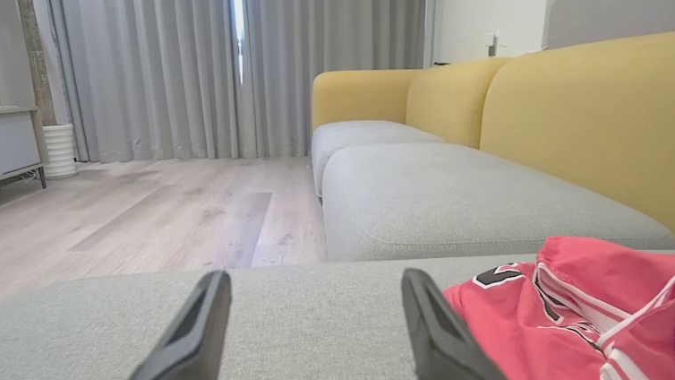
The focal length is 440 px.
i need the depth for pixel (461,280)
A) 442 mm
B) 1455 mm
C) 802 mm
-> A
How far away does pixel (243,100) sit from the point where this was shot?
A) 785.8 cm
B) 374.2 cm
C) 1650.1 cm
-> B
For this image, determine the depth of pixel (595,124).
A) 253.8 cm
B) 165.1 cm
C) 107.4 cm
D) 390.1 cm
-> C
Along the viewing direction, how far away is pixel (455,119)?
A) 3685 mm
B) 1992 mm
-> B
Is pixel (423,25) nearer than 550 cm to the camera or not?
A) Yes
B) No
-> A
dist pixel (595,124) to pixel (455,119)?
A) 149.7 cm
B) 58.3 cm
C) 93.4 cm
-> C
